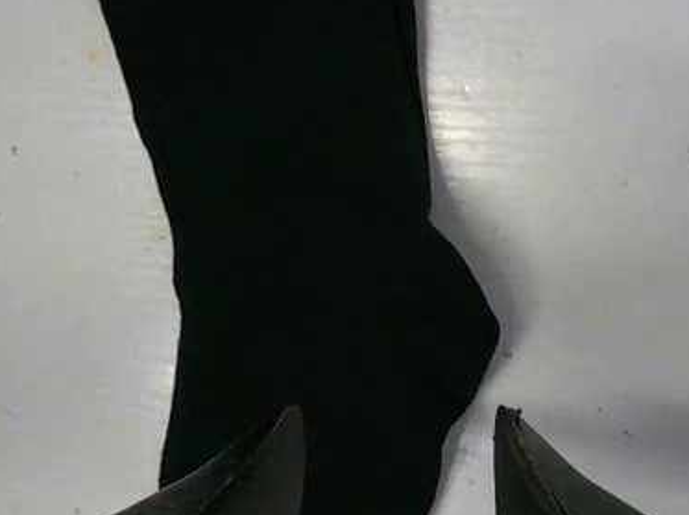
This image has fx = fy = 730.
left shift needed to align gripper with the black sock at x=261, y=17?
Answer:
Yes
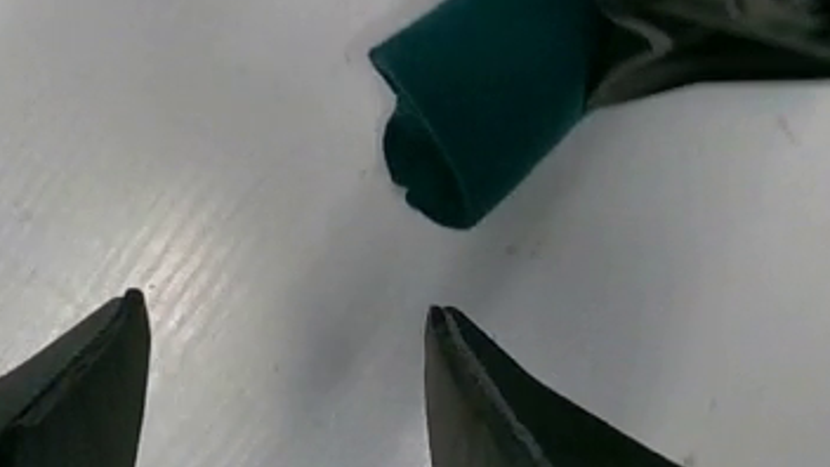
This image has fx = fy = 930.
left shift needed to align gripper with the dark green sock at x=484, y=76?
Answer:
No
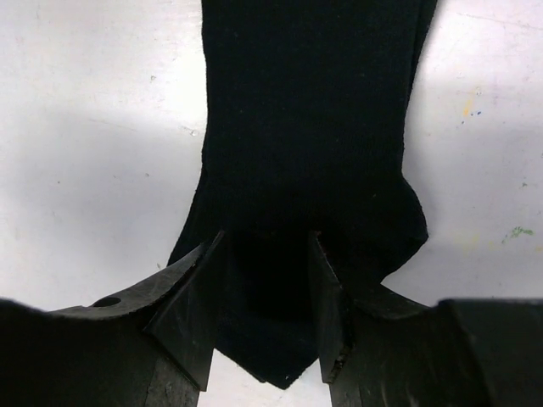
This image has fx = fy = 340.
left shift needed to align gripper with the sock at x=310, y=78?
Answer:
No
